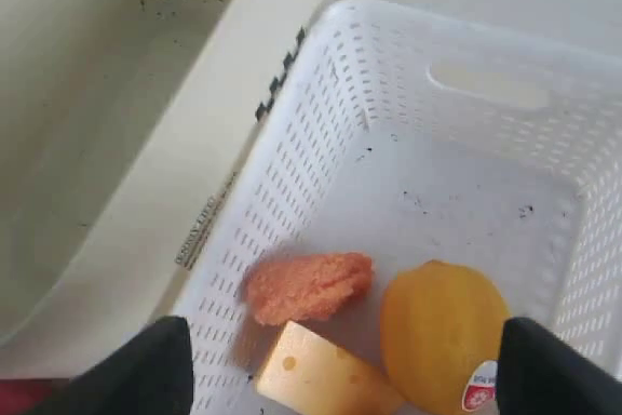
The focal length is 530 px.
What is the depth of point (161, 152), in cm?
15.8
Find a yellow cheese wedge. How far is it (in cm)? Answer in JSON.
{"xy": [308, 374], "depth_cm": 22.7}
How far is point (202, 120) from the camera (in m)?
0.174
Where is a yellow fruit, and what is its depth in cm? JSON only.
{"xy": [445, 313], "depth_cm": 21.1}
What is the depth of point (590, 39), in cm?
28.6
